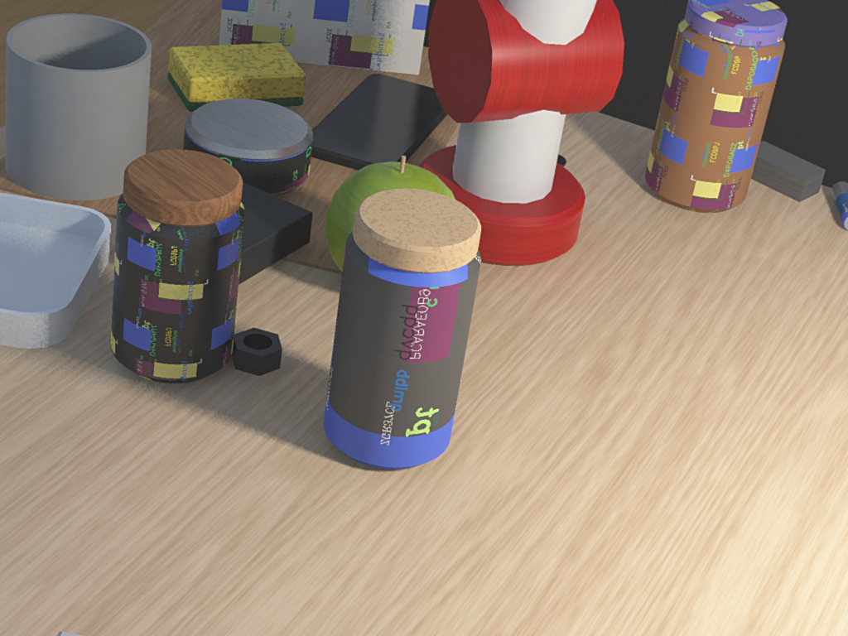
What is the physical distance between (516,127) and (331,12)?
284 millimetres

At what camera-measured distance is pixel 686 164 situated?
1.199 metres

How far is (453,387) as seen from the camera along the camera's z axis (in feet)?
2.970

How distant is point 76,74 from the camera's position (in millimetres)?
1067

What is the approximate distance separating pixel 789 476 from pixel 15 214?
0.488 meters

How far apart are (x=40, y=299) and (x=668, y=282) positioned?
1.306 ft

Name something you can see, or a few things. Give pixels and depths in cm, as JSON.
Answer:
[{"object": "phone", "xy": [378, 122], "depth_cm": 124.9}, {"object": "can", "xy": [254, 142], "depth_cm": 113.8}]

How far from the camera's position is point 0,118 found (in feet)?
10.084

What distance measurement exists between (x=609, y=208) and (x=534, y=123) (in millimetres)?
138

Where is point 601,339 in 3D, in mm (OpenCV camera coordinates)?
(107, 13, 1058)

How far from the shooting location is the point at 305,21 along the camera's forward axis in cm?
132.0

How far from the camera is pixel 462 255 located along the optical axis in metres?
0.858

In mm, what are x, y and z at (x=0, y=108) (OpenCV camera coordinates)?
(-751, -372, 3106)

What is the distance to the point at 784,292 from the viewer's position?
1.139 meters

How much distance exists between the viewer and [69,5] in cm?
353.5

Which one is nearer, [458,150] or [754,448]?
[754,448]

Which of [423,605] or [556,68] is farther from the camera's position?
[556,68]

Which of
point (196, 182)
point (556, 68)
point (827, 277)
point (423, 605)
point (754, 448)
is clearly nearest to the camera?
point (423, 605)
